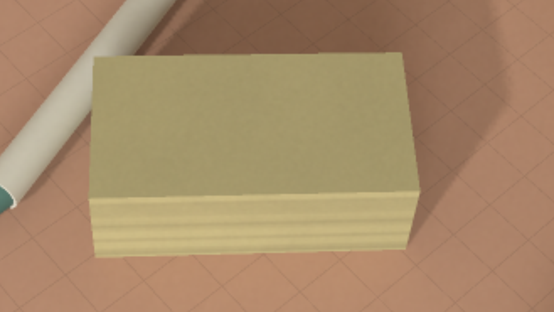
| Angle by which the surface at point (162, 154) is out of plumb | 90 degrees |
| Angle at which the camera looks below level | 57 degrees |
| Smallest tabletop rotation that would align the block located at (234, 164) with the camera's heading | 83 degrees |
